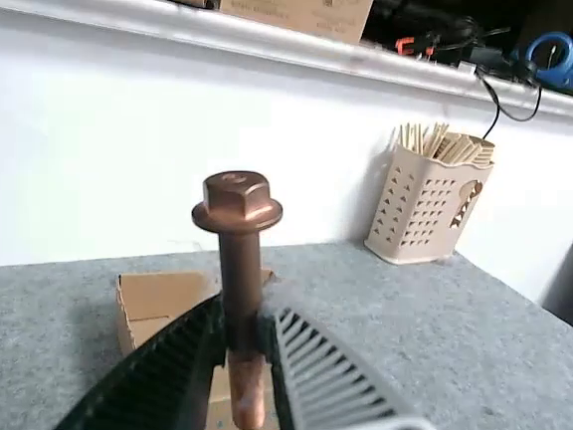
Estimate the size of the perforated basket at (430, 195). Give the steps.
Real size ≈ 15.7 cm
Edge pixels: (410, 262), (441, 163)
Size in the image = √((441 - 410)² + (262 - 163)²) = 104 px
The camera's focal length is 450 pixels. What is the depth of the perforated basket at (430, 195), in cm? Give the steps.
Depth = focal length × real size / size in the image = 450 × 15.7 / 104 = 67.9 cm
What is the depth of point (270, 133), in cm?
53.8
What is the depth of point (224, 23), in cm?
41.1
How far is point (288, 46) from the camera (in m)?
0.459
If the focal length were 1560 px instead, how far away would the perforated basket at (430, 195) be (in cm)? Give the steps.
Depth = focal length × real size / size in the image = 1560 × 15.7 / 104 = 235.5 cm
